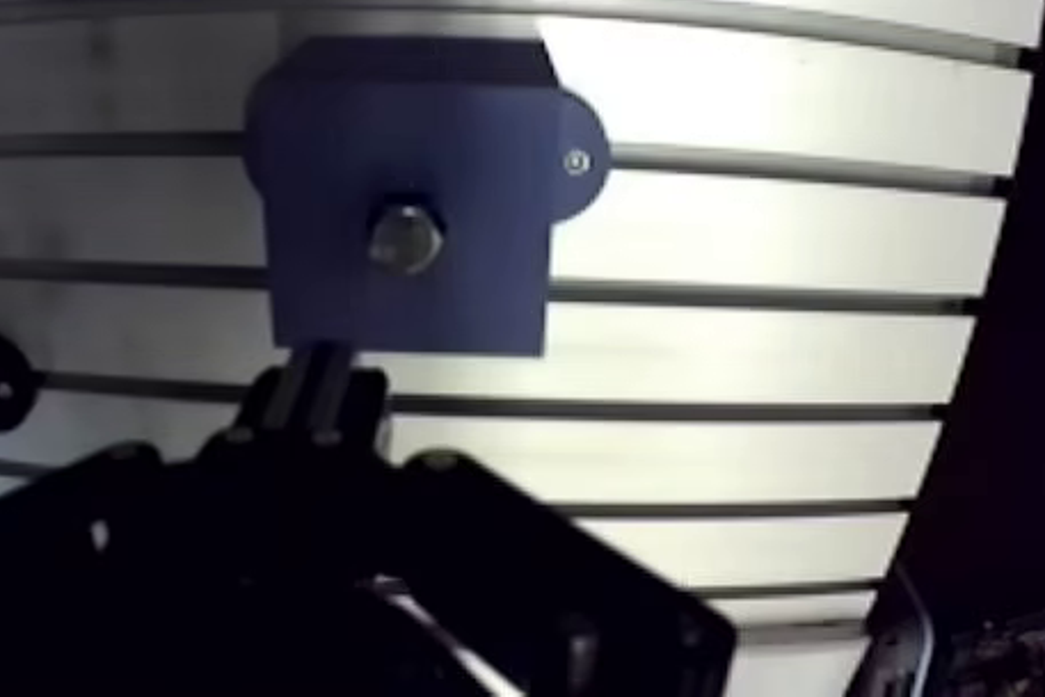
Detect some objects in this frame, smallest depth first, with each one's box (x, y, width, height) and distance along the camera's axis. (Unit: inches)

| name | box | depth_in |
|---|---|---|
| blue block | [245, 39, 366, 315] | 8.3 |
| metal hex bolt | [368, 203, 76, 74] | 8.3 |

